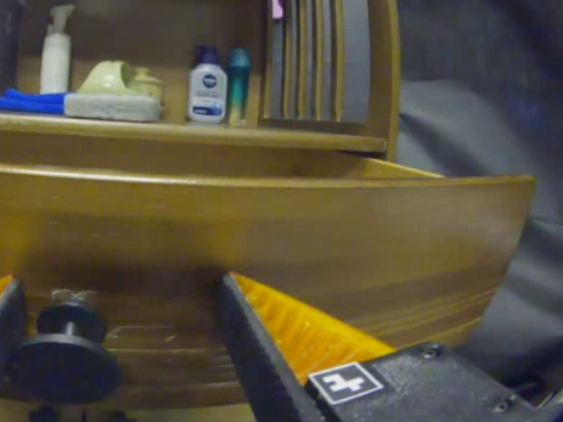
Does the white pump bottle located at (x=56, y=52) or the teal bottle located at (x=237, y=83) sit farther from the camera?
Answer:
The teal bottle.
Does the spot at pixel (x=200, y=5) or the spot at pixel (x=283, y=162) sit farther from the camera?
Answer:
The spot at pixel (x=200, y=5).
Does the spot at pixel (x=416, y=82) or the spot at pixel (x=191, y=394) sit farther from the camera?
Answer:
The spot at pixel (x=416, y=82).
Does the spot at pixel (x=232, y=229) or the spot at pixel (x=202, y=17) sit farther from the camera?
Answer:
The spot at pixel (x=202, y=17).
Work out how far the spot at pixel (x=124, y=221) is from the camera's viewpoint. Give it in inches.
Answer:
5.3 inches.
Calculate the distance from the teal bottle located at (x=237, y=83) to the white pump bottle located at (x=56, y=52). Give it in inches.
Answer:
11.8 inches.
